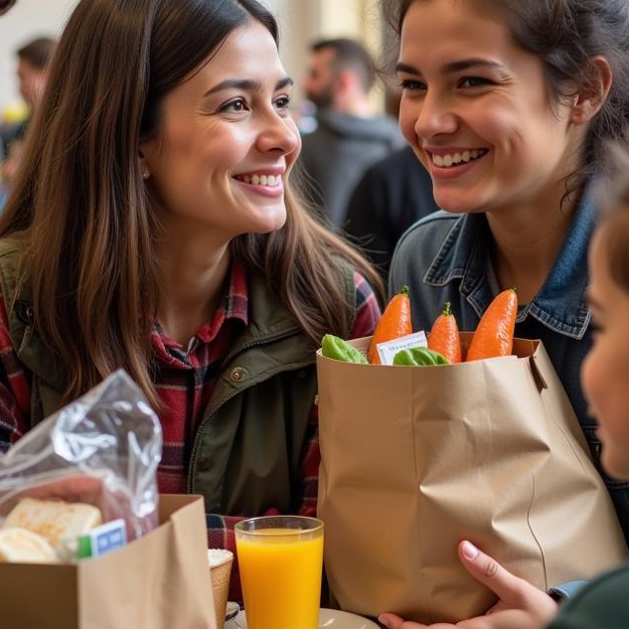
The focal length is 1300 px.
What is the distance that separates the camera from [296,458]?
1.78m

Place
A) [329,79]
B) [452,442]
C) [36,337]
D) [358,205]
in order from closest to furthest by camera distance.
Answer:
[452,442] < [36,337] < [358,205] < [329,79]

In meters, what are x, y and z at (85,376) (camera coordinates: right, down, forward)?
(-0.30, 0.08, 1.69)

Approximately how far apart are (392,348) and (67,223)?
632mm

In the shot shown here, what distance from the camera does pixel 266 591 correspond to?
52.4 inches

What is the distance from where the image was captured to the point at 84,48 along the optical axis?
1852 millimetres

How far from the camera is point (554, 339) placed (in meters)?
1.68

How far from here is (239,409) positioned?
1.75 m

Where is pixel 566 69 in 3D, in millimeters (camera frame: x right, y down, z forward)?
(336, -328, 1753)

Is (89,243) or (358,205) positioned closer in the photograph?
(89,243)

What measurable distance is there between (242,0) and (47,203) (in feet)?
1.36

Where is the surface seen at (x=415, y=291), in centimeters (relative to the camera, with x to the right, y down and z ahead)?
(15, -3, 188)

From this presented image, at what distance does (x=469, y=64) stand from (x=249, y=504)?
66cm

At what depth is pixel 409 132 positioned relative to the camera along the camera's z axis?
6.12 feet

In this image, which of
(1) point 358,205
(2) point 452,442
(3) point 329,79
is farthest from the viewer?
(3) point 329,79

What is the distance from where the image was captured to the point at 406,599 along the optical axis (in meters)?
1.36

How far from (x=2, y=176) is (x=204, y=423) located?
4.24 m

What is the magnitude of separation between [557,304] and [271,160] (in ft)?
1.55

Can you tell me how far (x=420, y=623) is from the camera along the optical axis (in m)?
1.36

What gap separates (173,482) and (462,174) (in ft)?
1.86

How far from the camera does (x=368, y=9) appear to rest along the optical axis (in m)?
2.42

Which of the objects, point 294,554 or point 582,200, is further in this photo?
point 582,200

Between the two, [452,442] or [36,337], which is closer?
[452,442]
